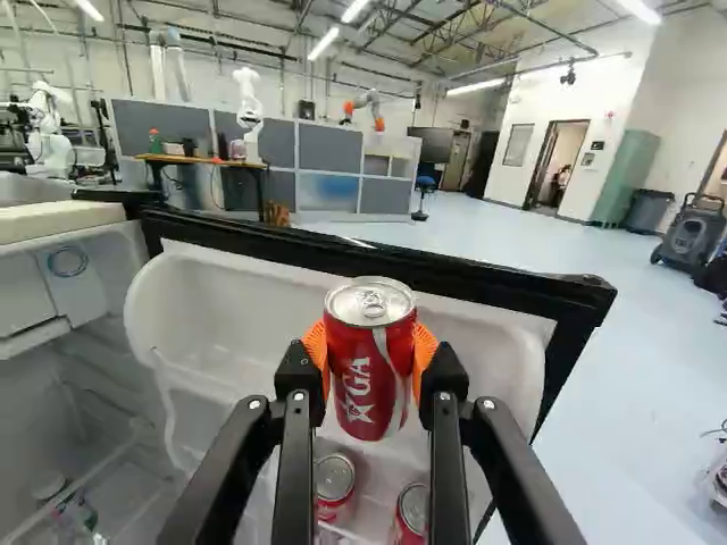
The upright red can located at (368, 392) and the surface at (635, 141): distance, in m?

8.469

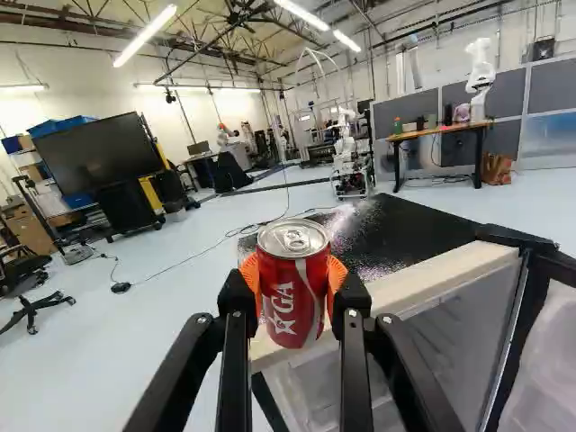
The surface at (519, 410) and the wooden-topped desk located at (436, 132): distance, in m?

2.781

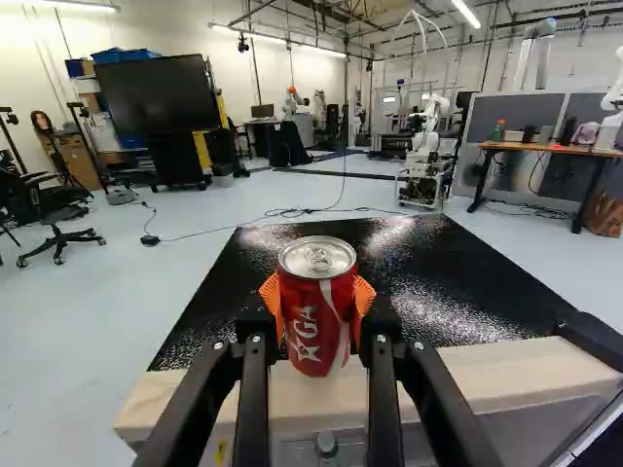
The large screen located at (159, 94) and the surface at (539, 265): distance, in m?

4.469

